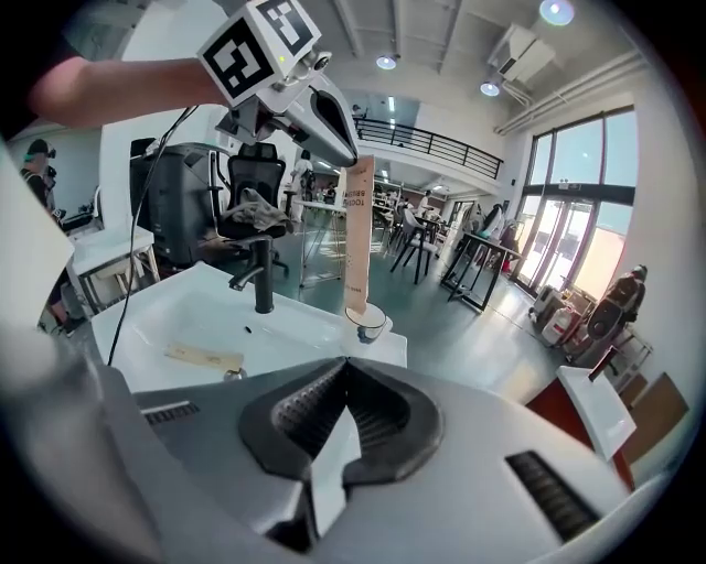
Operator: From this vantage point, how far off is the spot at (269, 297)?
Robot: 367 mm
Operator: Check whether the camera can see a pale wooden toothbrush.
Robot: no
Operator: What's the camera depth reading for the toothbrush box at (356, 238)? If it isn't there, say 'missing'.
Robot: 218 mm
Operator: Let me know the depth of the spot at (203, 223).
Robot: 1057 mm
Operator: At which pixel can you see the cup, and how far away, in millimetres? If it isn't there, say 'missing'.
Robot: (363, 323), 273 mm
